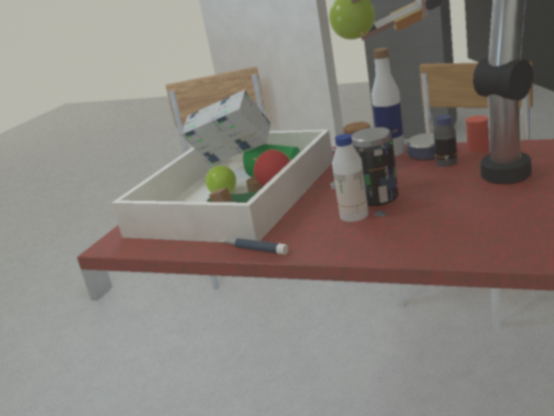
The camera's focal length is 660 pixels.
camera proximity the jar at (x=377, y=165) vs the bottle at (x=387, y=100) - the jar
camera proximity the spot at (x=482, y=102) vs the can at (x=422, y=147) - the can at (x=422, y=147)
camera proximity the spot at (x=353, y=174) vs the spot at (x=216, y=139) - the spot at (x=353, y=174)
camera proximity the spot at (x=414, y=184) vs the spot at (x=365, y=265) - the spot at (x=365, y=265)
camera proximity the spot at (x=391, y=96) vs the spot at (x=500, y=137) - the spot at (x=500, y=137)
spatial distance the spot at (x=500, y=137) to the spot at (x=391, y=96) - 0.3 metres
